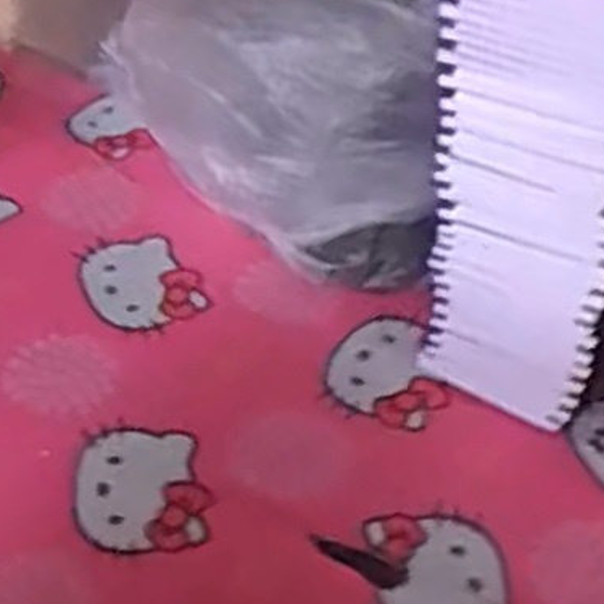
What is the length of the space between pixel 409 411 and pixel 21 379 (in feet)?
0.764

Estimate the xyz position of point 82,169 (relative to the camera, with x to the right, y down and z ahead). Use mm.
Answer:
(-160, -96, 825)

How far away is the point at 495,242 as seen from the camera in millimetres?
571

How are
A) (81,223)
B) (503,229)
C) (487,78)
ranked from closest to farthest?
(487,78), (503,229), (81,223)

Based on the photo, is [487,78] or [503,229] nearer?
[487,78]

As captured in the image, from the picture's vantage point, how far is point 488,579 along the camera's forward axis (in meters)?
0.586

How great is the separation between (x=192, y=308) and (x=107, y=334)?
0.057 m

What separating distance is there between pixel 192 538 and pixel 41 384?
0.491ft

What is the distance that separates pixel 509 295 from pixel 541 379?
59 mm

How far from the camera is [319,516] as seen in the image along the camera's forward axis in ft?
1.999

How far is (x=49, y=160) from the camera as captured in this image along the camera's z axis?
83.0 centimetres

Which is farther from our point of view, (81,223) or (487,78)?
(81,223)

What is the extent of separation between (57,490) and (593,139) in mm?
336

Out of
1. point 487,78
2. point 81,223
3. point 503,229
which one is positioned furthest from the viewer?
point 81,223

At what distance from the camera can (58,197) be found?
31.46 inches

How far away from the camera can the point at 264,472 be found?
63.1 cm

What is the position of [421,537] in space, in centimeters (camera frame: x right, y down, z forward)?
(6.2, 12.3, 60.2)

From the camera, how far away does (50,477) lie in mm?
628

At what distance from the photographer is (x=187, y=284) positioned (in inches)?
28.93

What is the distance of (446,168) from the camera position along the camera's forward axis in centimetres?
55.0

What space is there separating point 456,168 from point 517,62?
0.233 feet

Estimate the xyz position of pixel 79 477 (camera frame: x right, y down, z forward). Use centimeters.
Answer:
(-12.3, 9.7, 62.7)
